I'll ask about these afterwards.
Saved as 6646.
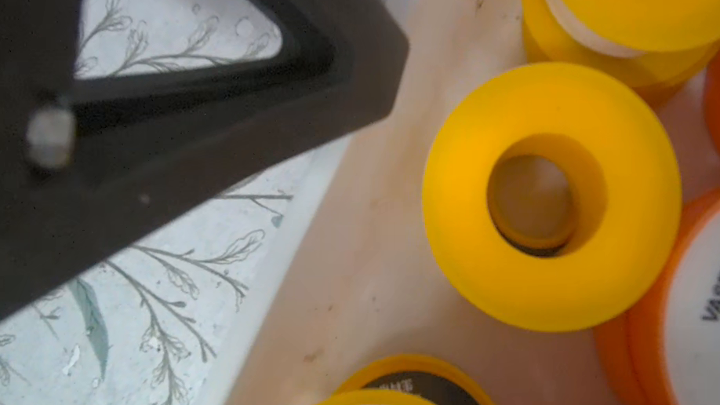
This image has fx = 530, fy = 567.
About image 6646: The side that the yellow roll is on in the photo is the right.
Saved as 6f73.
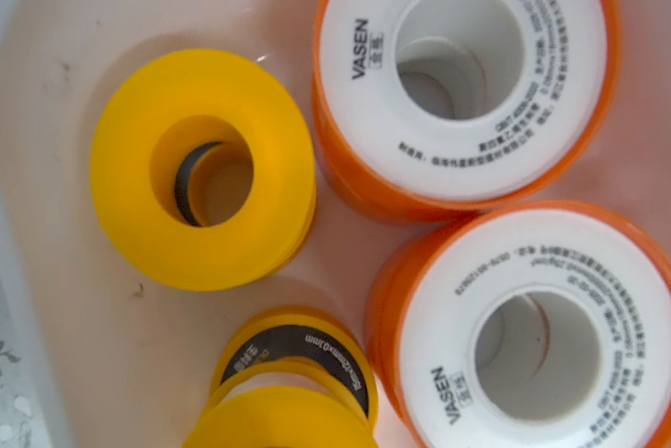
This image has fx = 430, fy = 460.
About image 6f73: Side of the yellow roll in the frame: left.
